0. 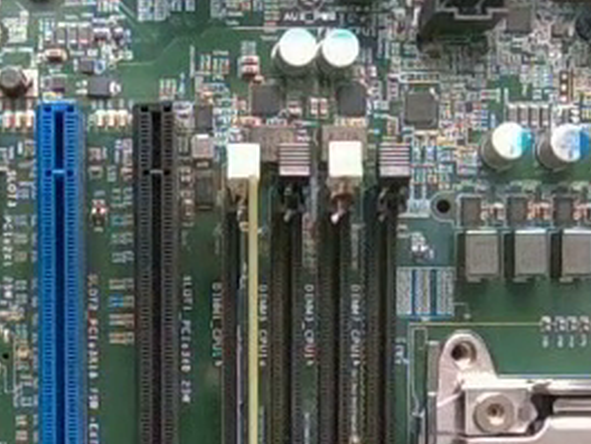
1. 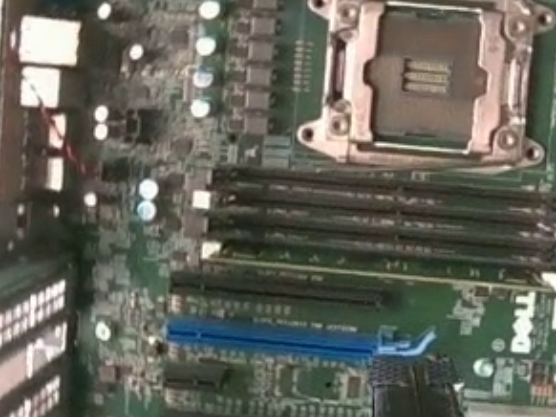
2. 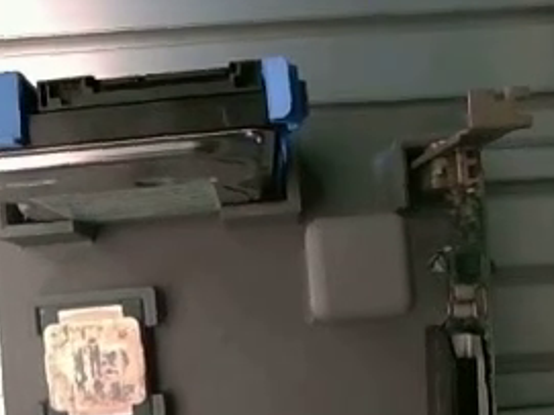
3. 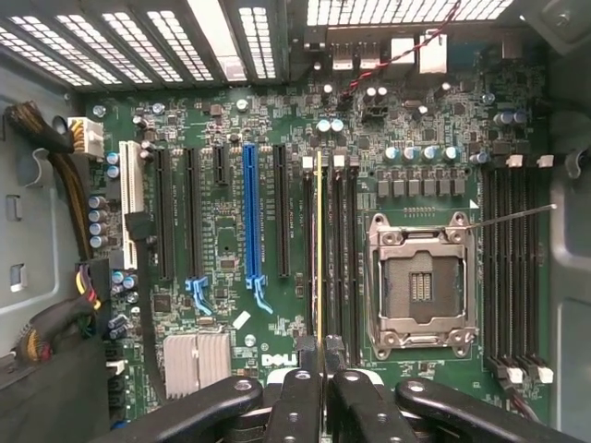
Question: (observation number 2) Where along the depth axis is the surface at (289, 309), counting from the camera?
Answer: 36.0 centimetres.

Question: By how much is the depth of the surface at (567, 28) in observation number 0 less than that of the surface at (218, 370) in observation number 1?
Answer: 12.6 centimetres.

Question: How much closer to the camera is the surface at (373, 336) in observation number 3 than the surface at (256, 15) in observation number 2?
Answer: 13.0 centimetres.

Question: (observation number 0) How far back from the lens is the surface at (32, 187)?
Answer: 19.2 centimetres.

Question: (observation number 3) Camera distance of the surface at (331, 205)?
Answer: 25.1 centimetres.

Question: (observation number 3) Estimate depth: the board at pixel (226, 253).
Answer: 25.5 centimetres.

